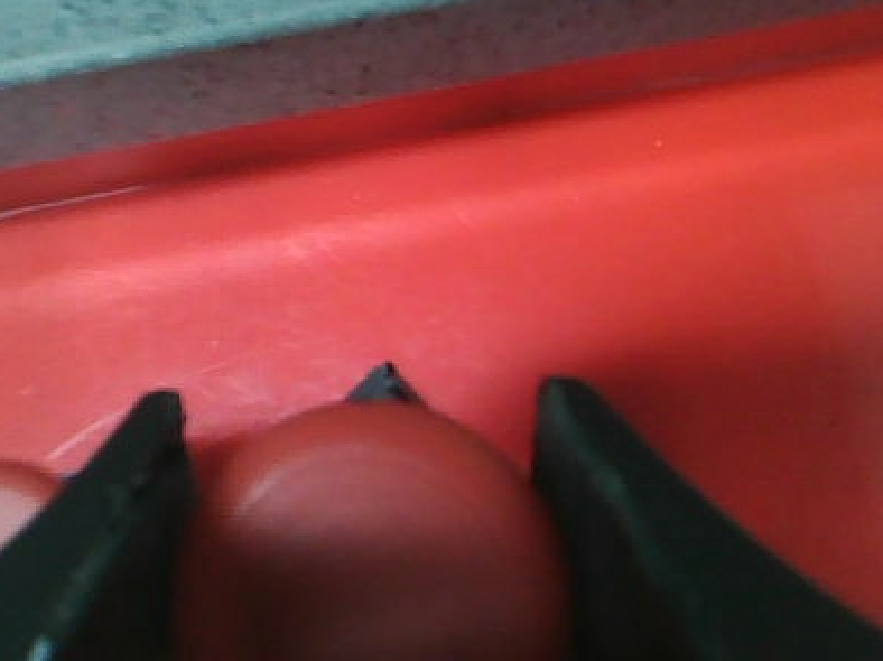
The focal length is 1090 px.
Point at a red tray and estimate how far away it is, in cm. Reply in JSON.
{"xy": [722, 267], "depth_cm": 24.5}
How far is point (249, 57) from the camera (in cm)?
18.4
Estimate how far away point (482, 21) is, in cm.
18.6
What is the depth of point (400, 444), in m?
0.098
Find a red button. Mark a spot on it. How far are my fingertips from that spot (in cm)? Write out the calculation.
Where the fingertips would meet: pixel (377, 471), depth ~ 11.7 cm
Red button: pixel (375, 568), depth ~ 9.3 cm
Forward = object depth - fingertip depth = 9.3 - 11.7 = -2.4 cm
Right of the fingertips ~ 0.0 cm
Down from the fingertips ~ 0.2 cm
Total distance = sqrt(forward**2 + right**2 + down**2) = sqrt((-2.4)**2 + 0.0**2 + 0.2**2) = 2.4 cm
